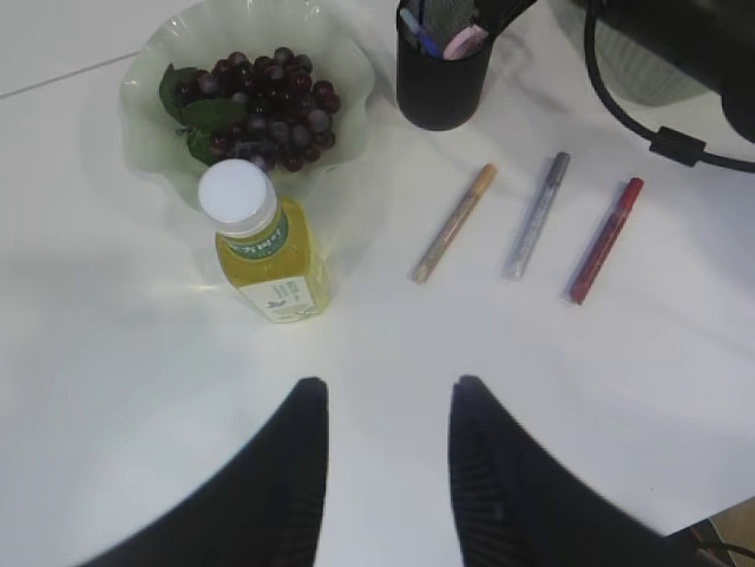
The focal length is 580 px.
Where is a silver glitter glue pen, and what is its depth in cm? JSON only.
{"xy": [527, 241], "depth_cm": 50.5}
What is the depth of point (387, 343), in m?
0.489
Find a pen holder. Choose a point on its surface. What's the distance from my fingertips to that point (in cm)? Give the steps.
Where the fingertips would meet: at (388, 417), depth: about 12.0 cm
Pen holder: at (439, 91), depth: about 48.8 cm
Ahead = object depth - fingertip depth = 48.8 - 12.0 = 36.8 cm
Right of the fingertips: about 4.9 cm
Down from the fingertips: about -17.7 cm
Distance = sqrt(ahead^2 + right^2 + down^2) = sqrt(36.8^2 + 4.9^2 + (-17.7)^2) = 41.1 cm
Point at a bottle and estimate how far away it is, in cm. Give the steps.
Location: (268, 259)
Edge pixels: (218, 258), (307, 223)
Apparent size = sqrt((307 - 218)^2 + (258 - 223)^2) = 96 px
Physical size: about 6.1 cm
Distance = focal length * physical size / apparent size = 580 * 6.1 / 96 = 36.9 cm
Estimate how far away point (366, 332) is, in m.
0.492
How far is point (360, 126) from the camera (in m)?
0.496
